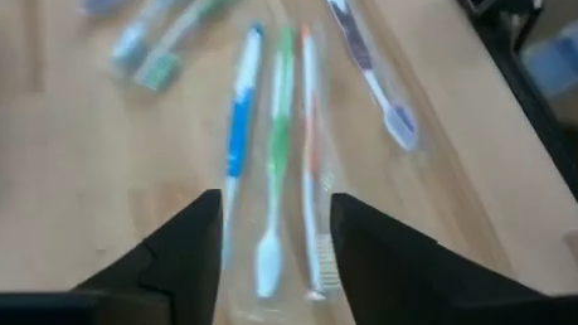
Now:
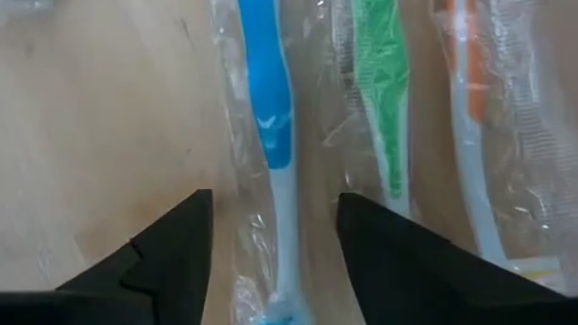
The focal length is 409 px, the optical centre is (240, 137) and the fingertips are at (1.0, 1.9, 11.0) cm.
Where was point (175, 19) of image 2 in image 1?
[207, 117]
